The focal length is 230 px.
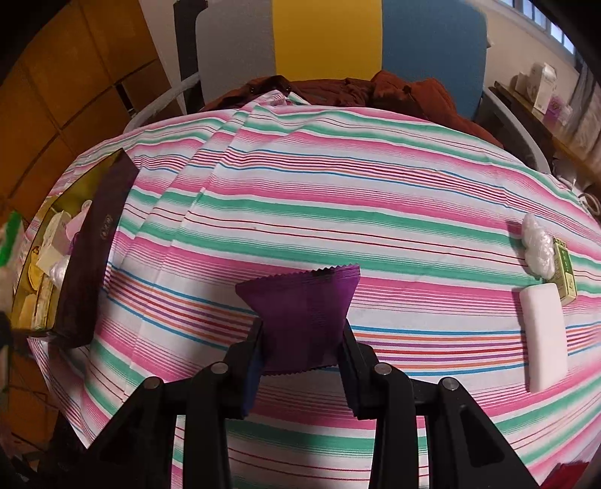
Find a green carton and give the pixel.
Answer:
(564, 271)

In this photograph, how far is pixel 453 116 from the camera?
0.809 ft

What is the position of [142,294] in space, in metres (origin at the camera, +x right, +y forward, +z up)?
(-0.143, 0.175, -0.028)

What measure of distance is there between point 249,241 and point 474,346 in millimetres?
202

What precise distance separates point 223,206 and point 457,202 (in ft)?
0.780

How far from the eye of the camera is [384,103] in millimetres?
361

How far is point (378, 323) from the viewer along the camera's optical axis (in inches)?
5.94

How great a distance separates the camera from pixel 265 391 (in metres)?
0.135

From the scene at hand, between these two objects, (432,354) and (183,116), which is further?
(183,116)

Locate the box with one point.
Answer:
[94,241]

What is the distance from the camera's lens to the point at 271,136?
26.1 centimetres

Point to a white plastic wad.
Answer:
[537,245]

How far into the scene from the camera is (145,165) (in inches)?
10.99

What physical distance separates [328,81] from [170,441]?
0.867m

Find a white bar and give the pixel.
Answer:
(543, 335)

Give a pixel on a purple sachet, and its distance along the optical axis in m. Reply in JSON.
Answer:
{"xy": [301, 305], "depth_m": 0.094}

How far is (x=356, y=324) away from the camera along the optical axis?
6.01 inches

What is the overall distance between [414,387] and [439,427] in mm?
21

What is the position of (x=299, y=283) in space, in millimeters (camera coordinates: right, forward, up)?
(0, 91, -8)

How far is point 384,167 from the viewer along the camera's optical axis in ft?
0.724

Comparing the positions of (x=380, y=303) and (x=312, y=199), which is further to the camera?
(x=312, y=199)

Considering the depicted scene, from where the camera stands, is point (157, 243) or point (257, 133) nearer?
point (157, 243)
